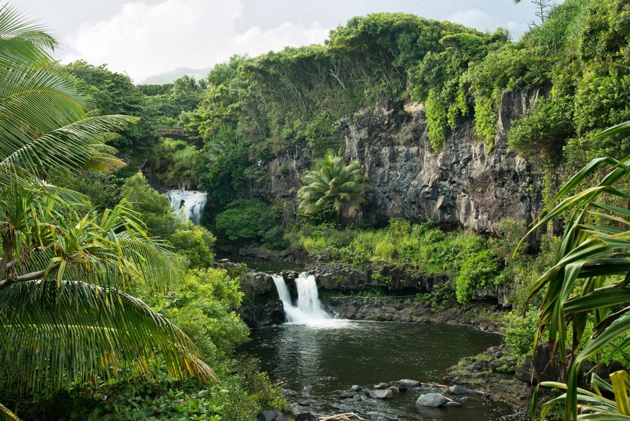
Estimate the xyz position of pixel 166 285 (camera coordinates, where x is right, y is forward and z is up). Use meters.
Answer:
(-2.09, 6.69, -1.06)

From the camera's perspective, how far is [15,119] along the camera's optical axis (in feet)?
17.3

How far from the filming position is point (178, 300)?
1021cm

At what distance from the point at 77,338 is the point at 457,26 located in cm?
2658

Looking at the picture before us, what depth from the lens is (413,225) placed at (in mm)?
27078

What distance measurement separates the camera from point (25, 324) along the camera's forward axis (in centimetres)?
449

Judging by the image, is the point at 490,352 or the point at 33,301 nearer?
the point at 33,301

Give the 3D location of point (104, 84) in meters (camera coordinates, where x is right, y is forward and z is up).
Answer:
(-12.12, 27.41, 7.23)

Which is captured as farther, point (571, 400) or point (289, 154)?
point (289, 154)

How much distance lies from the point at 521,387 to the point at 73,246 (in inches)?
436

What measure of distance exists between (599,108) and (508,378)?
27.3 ft

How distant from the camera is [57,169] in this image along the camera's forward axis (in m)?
5.49

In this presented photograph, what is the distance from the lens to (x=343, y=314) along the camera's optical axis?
2114 centimetres

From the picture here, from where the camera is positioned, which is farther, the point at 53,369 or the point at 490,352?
the point at 490,352

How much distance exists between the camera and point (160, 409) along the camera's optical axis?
6.02 m

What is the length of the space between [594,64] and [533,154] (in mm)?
3705

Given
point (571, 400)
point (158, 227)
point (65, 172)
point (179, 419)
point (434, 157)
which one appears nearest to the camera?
point (571, 400)

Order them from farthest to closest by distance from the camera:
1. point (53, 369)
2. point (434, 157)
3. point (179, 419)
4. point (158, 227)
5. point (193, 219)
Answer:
1. point (193, 219)
2. point (434, 157)
3. point (158, 227)
4. point (179, 419)
5. point (53, 369)

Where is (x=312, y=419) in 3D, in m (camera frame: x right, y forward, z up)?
(-0.05, 10.24, -4.49)

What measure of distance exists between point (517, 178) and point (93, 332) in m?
18.5

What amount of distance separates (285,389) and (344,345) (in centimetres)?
426

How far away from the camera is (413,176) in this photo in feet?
88.5

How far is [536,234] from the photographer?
19.1 meters
